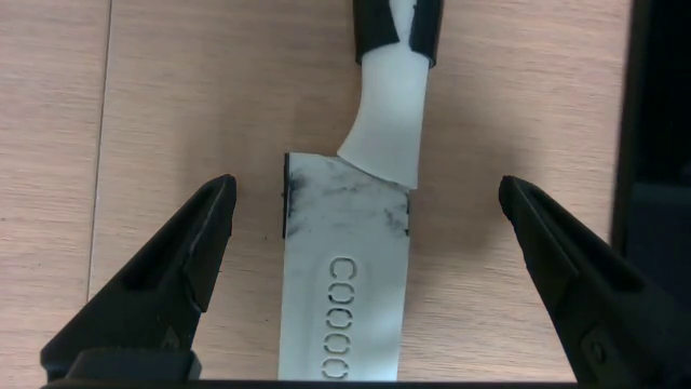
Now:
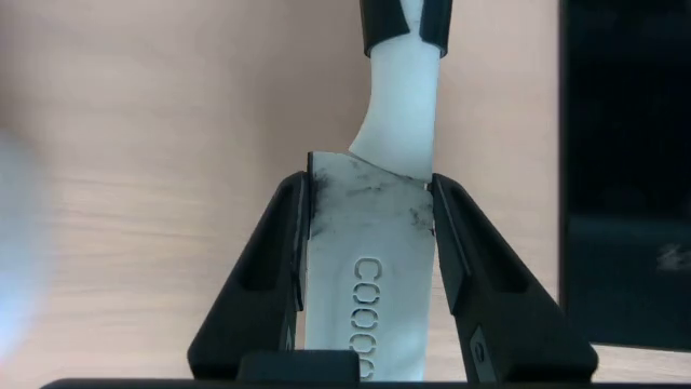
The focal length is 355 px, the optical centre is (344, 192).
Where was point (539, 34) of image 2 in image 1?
out of view
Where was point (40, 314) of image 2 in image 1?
out of view
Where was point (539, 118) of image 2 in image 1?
[585, 32]
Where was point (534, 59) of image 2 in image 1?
out of view
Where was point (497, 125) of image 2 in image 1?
[518, 43]
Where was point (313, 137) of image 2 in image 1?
[220, 58]
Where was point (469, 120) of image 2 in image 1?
[474, 33]
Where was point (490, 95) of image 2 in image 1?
out of view
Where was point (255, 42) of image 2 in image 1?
out of view
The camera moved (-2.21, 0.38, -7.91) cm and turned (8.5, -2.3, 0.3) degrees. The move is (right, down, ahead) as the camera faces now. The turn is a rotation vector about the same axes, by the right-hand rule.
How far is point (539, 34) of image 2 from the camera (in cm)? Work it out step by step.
Match in image 1: out of view, so can't triangulate
Estimated depth ≈ 22.9 cm
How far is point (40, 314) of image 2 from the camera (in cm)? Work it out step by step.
Match in image 1: out of view, so can't triangulate
Estimated depth ≈ 20.3 cm
